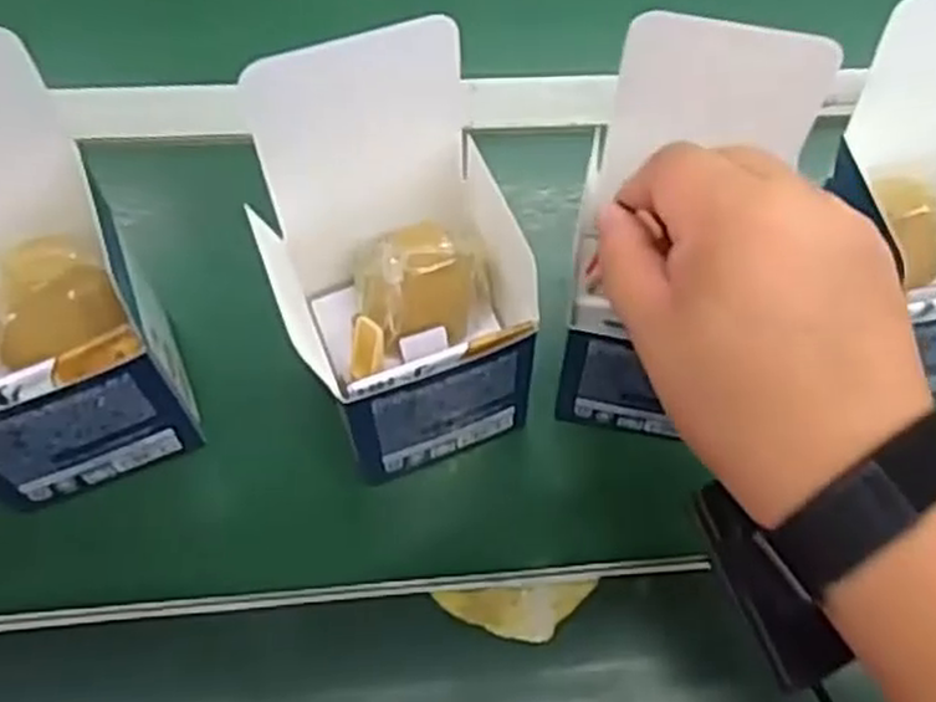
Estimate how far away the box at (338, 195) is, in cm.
37.4
